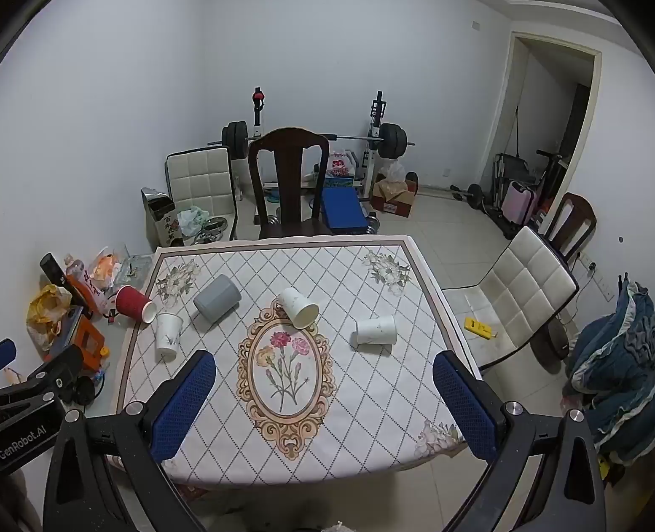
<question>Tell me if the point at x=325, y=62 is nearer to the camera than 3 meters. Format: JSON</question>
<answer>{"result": true}</answer>
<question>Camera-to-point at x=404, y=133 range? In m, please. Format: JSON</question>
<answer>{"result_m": 1.90}</answer>
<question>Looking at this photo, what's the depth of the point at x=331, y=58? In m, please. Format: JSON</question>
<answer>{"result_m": 1.68}</answer>
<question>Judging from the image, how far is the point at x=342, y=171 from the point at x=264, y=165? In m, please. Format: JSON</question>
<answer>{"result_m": 0.76}</answer>
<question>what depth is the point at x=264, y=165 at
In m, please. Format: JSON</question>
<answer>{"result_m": 2.30}</answer>
